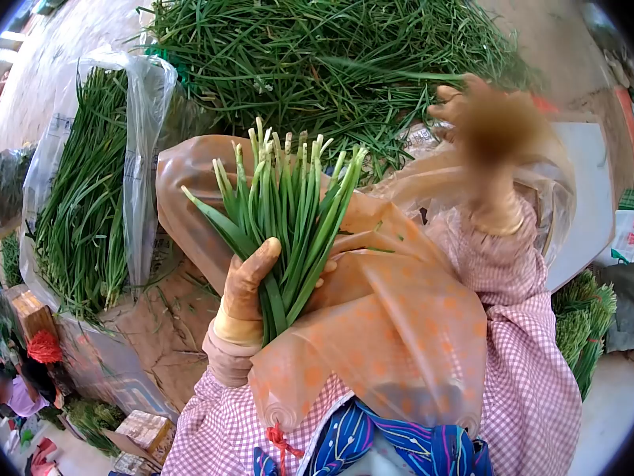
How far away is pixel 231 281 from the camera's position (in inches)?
8.68

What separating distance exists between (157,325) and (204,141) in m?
0.812

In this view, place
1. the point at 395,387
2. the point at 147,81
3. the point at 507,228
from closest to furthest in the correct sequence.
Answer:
the point at 395,387 → the point at 507,228 → the point at 147,81

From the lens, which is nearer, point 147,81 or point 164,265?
point 147,81

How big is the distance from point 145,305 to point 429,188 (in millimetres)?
966

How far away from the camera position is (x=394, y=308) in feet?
0.628

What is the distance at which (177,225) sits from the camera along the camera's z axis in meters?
0.252

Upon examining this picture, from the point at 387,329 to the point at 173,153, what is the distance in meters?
0.289

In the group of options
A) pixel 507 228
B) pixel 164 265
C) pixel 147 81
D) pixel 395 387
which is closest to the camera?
pixel 395 387

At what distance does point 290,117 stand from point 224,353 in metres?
0.556

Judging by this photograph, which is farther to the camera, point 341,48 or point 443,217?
point 341,48

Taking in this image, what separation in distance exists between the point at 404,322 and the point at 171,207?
0.863 ft

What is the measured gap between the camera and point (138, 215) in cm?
33.3

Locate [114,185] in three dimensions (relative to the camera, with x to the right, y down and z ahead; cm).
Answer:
(-38.8, -10.3, 34.0)

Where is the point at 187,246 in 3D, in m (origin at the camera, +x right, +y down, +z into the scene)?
(-0.159, 0.010, 0.269)

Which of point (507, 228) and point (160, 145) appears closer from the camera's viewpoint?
point (507, 228)

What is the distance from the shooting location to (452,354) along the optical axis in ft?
0.536

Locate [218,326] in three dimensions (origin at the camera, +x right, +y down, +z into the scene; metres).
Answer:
(-0.110, 0.099, 0.244)

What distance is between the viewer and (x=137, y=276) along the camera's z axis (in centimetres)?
35.9

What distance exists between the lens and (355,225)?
1.115ft

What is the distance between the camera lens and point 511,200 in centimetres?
18.1

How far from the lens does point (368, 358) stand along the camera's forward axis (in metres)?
0.159

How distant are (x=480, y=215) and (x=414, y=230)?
4.58 inches
